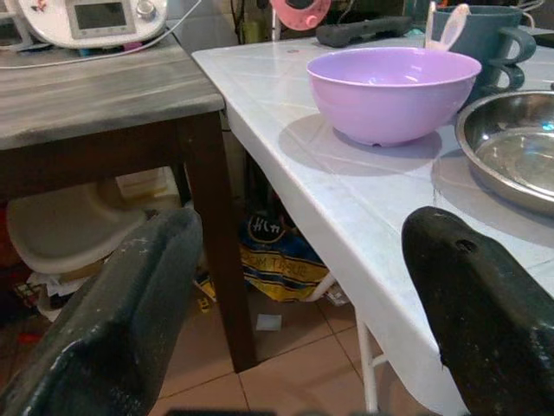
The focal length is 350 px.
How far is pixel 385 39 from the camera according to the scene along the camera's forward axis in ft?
2.403

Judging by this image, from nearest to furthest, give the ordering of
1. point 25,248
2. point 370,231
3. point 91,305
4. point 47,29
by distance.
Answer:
point 91,305 → point 370,231 → point 47,29 → point 25,248

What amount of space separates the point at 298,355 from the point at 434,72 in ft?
2.544

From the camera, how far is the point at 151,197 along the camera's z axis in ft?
3.236

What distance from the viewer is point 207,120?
1.553ft

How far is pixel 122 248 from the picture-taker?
72 millimetres

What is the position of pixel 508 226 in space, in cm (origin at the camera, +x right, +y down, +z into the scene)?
(13.4, 1.2, 20.7)

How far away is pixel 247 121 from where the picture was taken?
1.246 feet

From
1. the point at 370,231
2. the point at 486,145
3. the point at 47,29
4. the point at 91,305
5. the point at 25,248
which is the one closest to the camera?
the point at 91,305

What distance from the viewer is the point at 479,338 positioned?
2.59 inches

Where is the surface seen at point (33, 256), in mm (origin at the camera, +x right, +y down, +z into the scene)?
(-588, 121, 841)

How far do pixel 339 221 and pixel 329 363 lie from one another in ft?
2.525

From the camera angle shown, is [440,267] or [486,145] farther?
[486,145]

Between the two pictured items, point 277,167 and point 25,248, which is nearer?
point 277,167

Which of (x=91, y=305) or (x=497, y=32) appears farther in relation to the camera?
(x=497, y=32)

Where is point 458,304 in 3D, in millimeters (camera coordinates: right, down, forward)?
(37, 20, 72)

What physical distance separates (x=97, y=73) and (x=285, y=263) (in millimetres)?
571

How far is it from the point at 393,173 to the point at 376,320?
12.2 centimetres

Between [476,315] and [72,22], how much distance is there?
84.6 centimetres

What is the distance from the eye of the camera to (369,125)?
278 millimetres

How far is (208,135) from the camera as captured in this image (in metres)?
0.487

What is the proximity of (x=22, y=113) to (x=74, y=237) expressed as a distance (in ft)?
1.690

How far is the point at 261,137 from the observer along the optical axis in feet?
1.120
